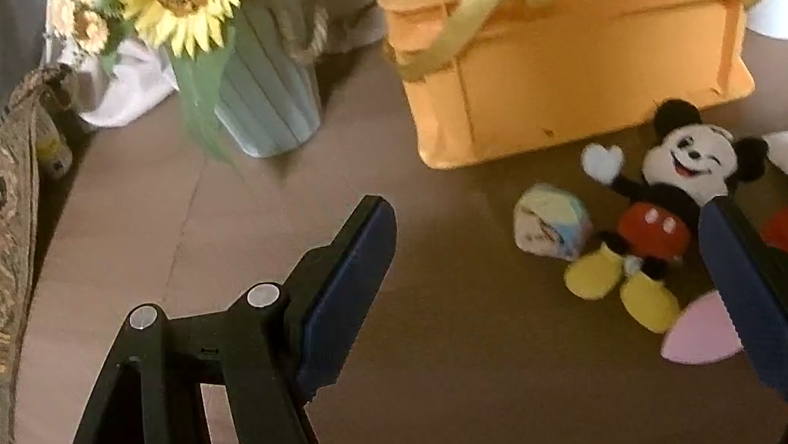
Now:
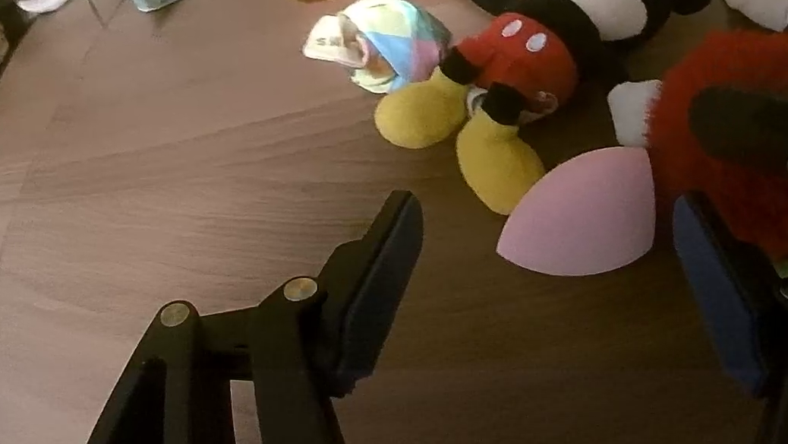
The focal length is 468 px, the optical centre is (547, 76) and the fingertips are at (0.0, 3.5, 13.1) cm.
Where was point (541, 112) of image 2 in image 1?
[674, 269]
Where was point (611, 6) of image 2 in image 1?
[708, 192]
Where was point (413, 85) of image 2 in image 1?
[587, 256]
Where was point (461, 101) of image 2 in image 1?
[620, 265]
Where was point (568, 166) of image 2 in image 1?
[696, 304]
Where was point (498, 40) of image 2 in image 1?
[643, 225]
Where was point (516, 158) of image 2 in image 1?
[667, 301]
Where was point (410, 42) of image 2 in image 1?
[577, 226]
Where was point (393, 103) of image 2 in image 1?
[577, 269]
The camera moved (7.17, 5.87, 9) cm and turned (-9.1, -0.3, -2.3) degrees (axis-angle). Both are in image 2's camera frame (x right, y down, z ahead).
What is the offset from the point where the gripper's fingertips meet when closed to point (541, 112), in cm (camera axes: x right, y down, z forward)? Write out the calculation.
Match in image 1: (674, 269)
Lens distortion: too large to triangulate
Depth ≈ 17.0 cm
Right of the camera = (x - centre x) * depth / focal length = (541 - 547) * 17.0 / 468 = -0.2 cm
Down from the camera = (y - centre y) * depth / focal length = (112 - 76) * 17.0 / 468 = 1.3 cm
From the fingertips = (right, down, depth) - fingertips = (-0.2, 1.3, 17.0) - (0.0, 3.5, 13.1) = (-0.2, -2.2, 3.9) cm
Between the fingers? no
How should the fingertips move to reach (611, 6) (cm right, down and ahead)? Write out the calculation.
Match in image 1: (708, 192)
Lens distortion: too large to triangulate
Depth ≈ 18.7 cm
Right of the camera = (x - centre x) * depth / focal length = (611 - 547) * 18.7 / 468 = 2.6 cm
Down from the camera = (y - centre y) * depth / focal length = (6 - 76) * 18.7 / 468 = -2.8 cm
From the fingertips = (right, down, depth) - fingertips = (2.6, -2.8, 18.7) - (0.0, 3.5, 13.1) = (2.6, -6.3, 5.6) cm
Between the fingers? no
